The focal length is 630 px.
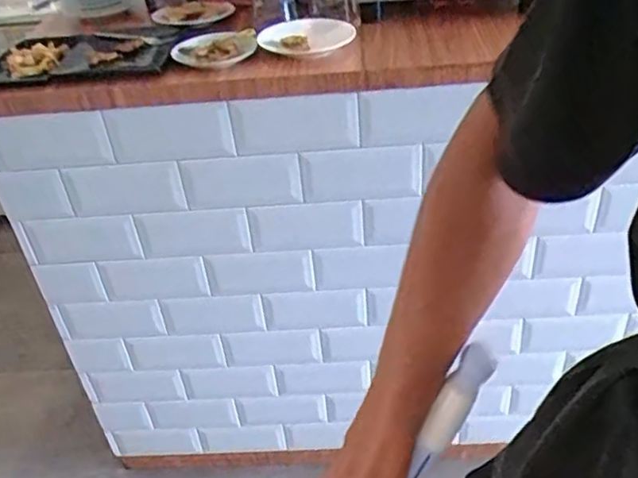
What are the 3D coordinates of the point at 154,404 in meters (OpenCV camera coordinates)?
(-0.364, 0.367, 1.404)

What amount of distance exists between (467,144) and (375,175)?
61.3 cm

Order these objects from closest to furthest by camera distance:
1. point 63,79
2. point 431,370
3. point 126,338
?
point 431,370
point 63,79
point 126,338

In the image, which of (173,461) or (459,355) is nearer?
(459,355)

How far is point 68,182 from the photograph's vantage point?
1.081m

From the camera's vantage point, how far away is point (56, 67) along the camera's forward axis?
1023 millimetres

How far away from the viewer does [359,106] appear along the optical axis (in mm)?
974

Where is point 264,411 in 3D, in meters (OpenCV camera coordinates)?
(-0.122, 0.385, 1.412)

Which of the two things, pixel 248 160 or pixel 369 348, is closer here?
pixel 248 160

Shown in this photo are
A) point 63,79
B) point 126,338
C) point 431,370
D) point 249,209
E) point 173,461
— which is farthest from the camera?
point 173,461

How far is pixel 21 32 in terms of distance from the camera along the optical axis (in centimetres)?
236.3

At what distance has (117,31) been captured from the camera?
3.759 ft

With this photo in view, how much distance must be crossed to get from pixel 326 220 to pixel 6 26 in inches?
70.24

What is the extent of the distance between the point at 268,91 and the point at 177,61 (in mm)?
159

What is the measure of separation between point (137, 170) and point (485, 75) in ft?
1.863

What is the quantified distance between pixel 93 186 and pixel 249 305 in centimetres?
36.0

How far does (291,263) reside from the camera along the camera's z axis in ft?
3.796

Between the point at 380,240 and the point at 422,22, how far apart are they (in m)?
0.369

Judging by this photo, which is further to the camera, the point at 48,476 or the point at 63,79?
the point at 48,476

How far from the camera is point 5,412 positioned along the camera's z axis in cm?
173.6

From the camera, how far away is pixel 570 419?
44.9 cm

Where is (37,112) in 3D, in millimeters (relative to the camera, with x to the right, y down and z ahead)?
(-444, -200, 1000)

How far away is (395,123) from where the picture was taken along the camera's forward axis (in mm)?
995
